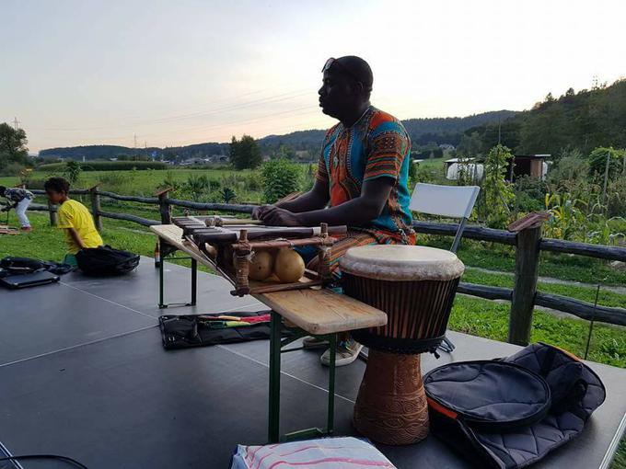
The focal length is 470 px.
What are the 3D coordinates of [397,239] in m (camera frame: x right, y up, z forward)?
(0.42, -0.03, 2.31)

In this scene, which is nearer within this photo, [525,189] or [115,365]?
[115,365]

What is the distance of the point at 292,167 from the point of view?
44.2 ft

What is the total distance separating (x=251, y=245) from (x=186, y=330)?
4.91 ft

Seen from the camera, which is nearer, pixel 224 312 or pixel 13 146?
pixel 224 312

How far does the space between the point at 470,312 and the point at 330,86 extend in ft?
10.8

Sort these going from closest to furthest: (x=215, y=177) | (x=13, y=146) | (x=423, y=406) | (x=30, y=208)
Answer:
(x=423, y=406) < (x=30, y=208) < (x=215, y=177) < (x=13, y=146)

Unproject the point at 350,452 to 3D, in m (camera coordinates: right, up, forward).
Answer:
(0.10, -0.61, 1.30)

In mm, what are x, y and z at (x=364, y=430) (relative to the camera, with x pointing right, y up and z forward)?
(201, -775, 1846)

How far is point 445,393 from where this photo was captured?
6.57ft

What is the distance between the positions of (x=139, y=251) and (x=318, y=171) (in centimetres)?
502

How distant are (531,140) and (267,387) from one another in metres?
29.0

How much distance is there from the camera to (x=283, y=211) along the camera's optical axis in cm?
218

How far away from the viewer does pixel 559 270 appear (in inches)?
258

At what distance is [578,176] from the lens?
26.9 ft

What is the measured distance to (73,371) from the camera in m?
2.42

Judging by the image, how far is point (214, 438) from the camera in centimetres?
184

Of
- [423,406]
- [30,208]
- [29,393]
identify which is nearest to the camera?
[423,406]

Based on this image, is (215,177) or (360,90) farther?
(215,177)

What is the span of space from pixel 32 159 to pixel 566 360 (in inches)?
1806

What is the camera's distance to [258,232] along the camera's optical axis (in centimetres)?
174

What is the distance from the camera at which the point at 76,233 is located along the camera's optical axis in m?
4.52

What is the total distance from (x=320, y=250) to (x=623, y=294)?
507 centimetres
